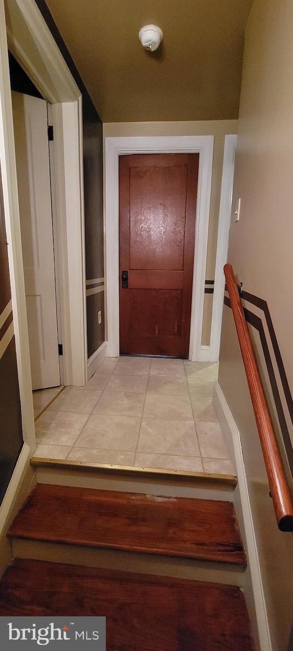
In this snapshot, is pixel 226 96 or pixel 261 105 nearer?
pixel 261 105

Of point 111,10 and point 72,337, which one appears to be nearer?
point 111,10

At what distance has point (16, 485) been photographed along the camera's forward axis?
113 centimetres

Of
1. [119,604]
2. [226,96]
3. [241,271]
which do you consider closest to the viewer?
[119,604]

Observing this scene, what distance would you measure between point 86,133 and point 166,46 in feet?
2.42

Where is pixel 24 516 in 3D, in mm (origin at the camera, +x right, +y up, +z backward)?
(-526, -822, -1132)

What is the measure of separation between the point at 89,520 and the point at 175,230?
2.31 meters

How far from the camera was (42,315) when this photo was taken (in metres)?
1.95

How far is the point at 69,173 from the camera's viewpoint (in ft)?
5.92

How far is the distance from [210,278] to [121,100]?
1.61m

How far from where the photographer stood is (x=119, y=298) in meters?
2.71

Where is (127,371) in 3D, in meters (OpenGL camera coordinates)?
(-0.17, -0.42, -2.42)

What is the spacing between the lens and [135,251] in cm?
260

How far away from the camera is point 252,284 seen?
112 centimetres

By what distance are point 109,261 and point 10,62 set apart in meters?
1.44

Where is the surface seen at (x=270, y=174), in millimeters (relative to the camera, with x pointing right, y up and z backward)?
(453, 551, -958)

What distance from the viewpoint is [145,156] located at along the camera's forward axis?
2428mm

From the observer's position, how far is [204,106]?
2072mm

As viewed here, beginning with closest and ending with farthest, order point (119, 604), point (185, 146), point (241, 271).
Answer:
point (119, 604), point (241, 271), point (185, 146)

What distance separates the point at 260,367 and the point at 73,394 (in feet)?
4.67

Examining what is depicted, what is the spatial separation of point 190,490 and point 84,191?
2.01 meters

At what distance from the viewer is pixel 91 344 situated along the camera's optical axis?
2.32 m

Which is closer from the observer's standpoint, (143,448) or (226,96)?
(143,448)
